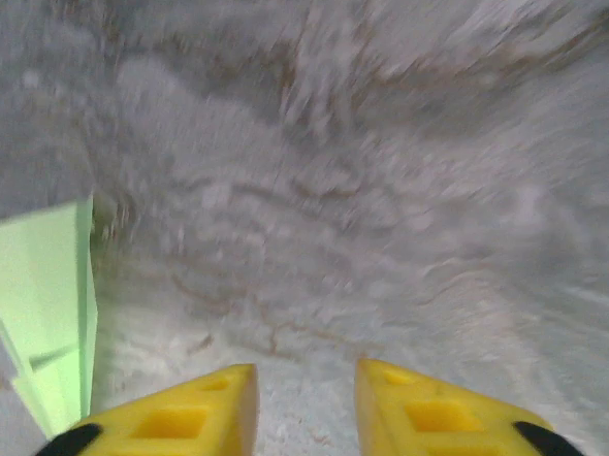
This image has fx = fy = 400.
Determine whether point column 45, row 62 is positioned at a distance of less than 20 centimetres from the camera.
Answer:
No.
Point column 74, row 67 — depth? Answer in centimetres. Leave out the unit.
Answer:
34.6
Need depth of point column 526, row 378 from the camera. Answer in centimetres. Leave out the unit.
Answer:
16.0
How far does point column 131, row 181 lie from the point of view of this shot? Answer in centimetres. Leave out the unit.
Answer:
29.2
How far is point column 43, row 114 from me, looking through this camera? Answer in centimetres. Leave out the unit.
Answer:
36.3
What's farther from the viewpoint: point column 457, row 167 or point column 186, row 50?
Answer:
point column 186, row 50
